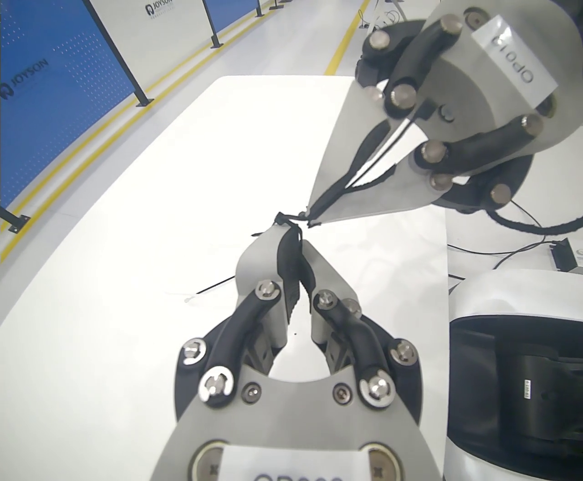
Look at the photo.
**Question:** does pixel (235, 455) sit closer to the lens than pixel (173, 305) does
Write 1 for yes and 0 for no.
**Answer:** 1

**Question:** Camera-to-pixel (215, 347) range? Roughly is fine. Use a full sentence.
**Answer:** Relative to the camera, pixel (215, 347) sits at a depth of 6 centimetres.

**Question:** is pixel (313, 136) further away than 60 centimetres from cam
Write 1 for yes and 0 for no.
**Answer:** 0

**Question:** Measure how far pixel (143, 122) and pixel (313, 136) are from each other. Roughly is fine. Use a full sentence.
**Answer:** Pixel (313, 136) lies at a distance from pixel (143, 122) of about 208 centimetres.

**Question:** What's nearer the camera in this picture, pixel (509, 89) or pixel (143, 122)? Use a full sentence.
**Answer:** Out of pixel (509, 89) and pixel (143, 122), closest to the camera is pixel (509, 89).

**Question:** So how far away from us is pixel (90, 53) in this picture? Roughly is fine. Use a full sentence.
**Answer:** From the look of it, pixel (90, 53) is 144 centimetres from the camera.

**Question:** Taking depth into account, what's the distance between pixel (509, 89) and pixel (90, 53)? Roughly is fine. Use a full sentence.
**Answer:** From pixel (509, 89) to pixel (90, 53) it is 250 centimetres.

